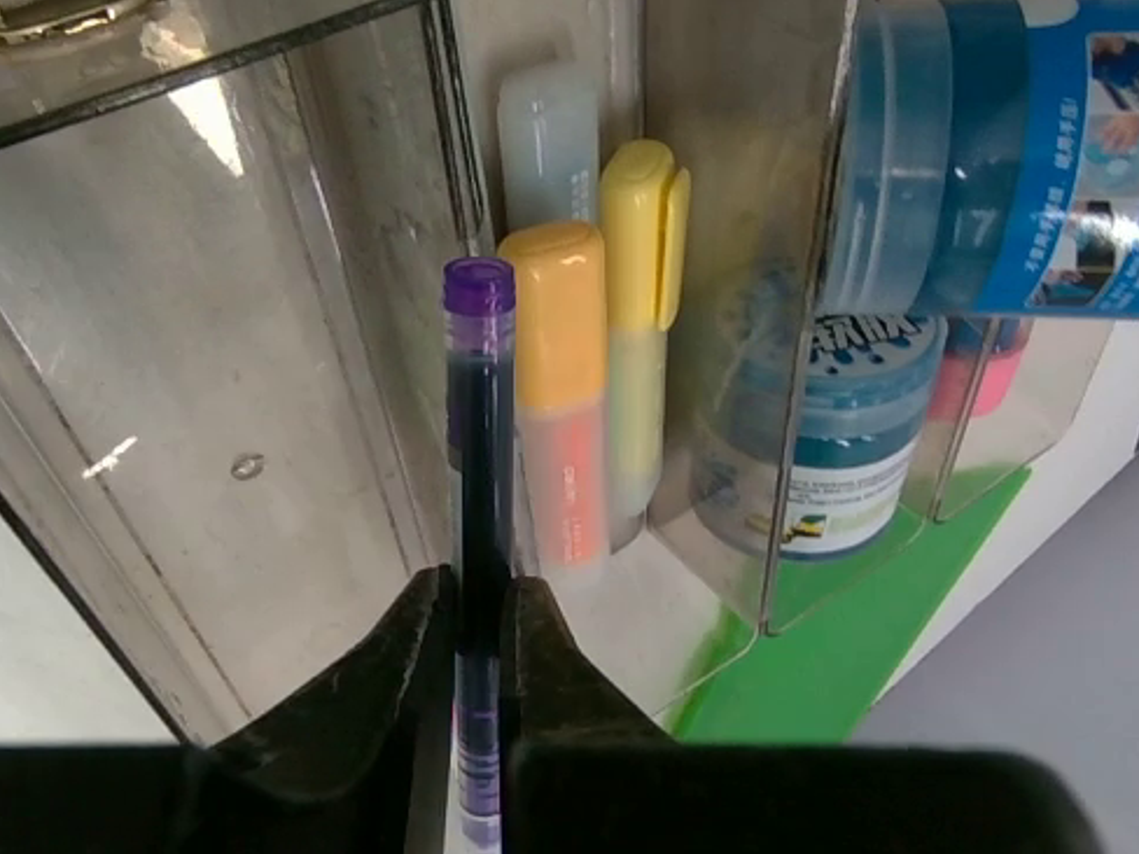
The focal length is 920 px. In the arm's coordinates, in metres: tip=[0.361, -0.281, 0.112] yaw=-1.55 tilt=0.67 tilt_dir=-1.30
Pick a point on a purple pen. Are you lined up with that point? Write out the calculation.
Purple pen: at (477, 458)
Spot straight below the gripper: (254, 355)
Error right in the image ≈ -0.004 m
Error up in the image ≈ 0.034 m (measured in the arm's xy plane; from this camera angle, the point appears below the landing spot)
Image right, in the arm's axes = (cos(yaw), sin(yaw)) = (cos(-1.55), sin(-1.55)) = (0.021, -1.000)
Image up, in the arm's axes = (-sin(yaw), cos(yaw)) = (1.000, 0.021)
Move = error right × image right + error up × image up = -0.004 × (0.021, -1.000) + 0.034 × (1.000, 0.021) = (0.034, 0.005) m
New position = tip + move = (0.361, -0.281) + (0.034, 0.005) = (0.395, -0.276) m
Distance to move = √(0.034² + 0.005²) = 0.034 m
Lined up (within 0.02 m)? 0.034 ≥ 0.02, so no
